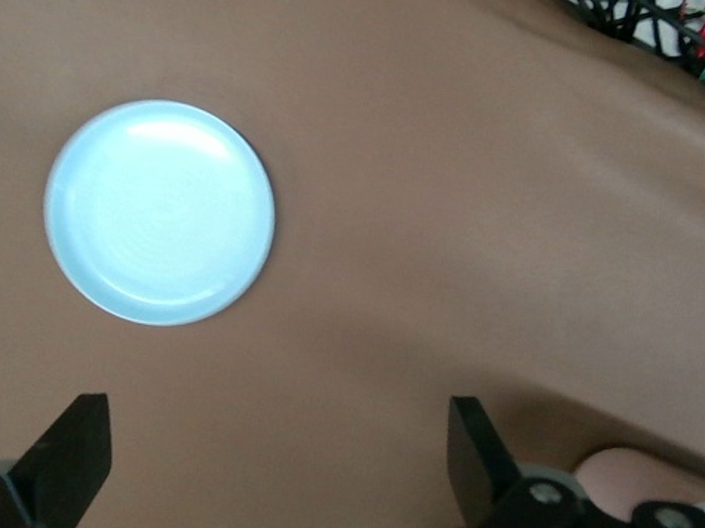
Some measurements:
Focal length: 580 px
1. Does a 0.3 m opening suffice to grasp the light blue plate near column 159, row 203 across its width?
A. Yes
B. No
A.
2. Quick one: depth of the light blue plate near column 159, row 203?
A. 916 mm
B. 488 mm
B.
